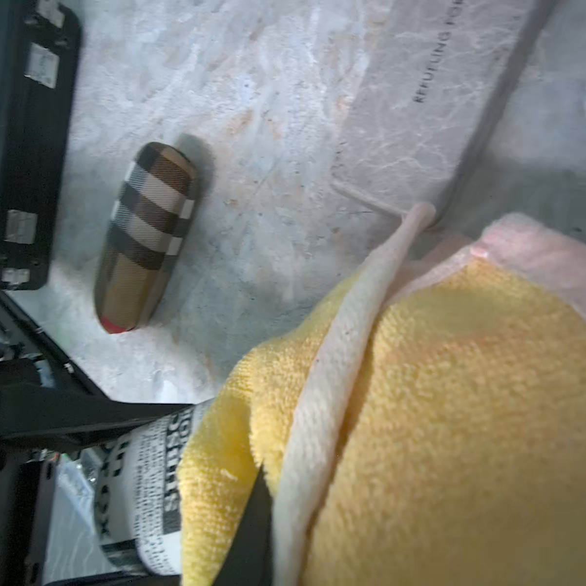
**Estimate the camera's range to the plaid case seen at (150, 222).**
roughly 263 millimetres

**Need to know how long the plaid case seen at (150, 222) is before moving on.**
roughly 158 millimetres

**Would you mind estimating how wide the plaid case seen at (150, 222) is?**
roughly 59 millimetres

